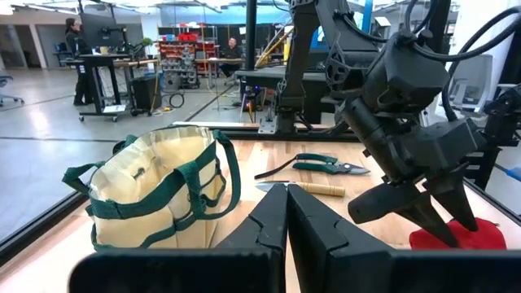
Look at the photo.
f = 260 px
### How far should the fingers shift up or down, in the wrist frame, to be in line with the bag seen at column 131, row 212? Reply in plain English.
To line the gripper up with the bag in its own frame, it must move 6.7 centimetres down.

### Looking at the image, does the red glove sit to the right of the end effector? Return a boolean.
True

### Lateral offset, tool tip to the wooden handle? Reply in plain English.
Laterally, the wooden handle lies away from the gripper tips by 9.7 centimetres to the right.

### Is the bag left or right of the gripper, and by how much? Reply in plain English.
The TCP must translate sideways to align with the bag, by 11.9 centimetres to the left.

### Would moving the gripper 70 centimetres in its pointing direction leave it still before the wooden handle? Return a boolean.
False

